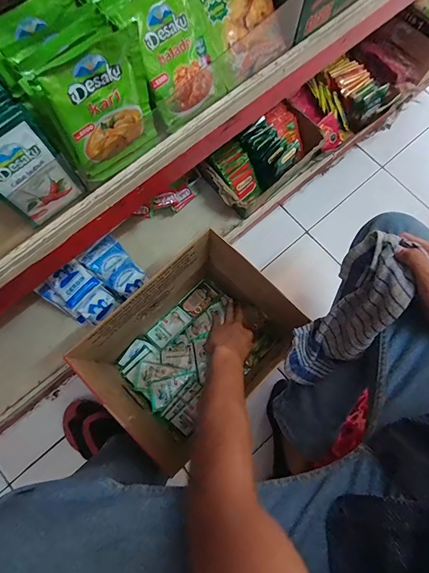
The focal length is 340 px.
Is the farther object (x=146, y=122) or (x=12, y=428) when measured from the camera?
(x=12, y=428)

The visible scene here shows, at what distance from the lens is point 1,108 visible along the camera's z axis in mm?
271

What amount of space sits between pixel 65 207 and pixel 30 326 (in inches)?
20.97

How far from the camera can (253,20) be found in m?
0.379

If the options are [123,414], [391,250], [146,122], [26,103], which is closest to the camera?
[26,103]

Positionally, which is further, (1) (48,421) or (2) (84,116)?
(1) (48,421)

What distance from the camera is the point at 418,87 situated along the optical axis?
892 mm

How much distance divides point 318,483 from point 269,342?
452 millimetres

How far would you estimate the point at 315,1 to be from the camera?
372mm

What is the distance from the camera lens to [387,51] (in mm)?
870

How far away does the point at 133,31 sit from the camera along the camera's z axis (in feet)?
0.854

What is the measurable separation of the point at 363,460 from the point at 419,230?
0.353 metres

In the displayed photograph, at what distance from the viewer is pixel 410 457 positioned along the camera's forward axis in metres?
0.369

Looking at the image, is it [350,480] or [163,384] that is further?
[163,384]

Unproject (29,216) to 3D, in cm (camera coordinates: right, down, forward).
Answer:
(-17.9, -6.8, 32.6)

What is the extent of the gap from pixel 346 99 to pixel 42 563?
0.988 meters

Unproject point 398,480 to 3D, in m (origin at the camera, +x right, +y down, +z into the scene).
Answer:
(0.194, 0.205, 0.357)

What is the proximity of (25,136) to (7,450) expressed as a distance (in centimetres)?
74.1

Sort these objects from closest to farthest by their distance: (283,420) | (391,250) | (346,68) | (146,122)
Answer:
(146,122) < (391,250) < (283,420) < (346,68)

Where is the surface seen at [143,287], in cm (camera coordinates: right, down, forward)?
(-11.9, 0.2, 56.6)

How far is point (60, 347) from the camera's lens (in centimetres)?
73.2

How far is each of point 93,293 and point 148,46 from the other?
0.479 m

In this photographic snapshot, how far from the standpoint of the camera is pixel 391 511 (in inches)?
12.15
